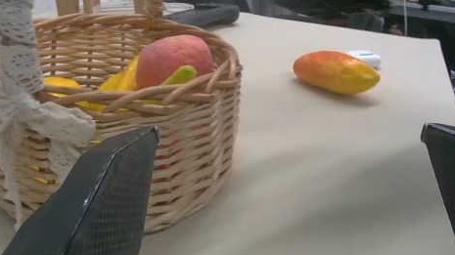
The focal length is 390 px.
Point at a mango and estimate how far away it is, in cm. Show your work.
Location: (336, 71)
Endpoints: (297, 59), (375, 84)
Apparent span = sqrt((375 - 297)^2 + (84 - 59)^2) = 82 px
Real span: about 10.9 cm
Depth = focal length * real span / apparent span = 390 * 10.9 / 82 = 51.8 cm
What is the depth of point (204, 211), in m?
0.284
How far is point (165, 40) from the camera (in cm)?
30.4
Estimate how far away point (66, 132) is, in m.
0.192
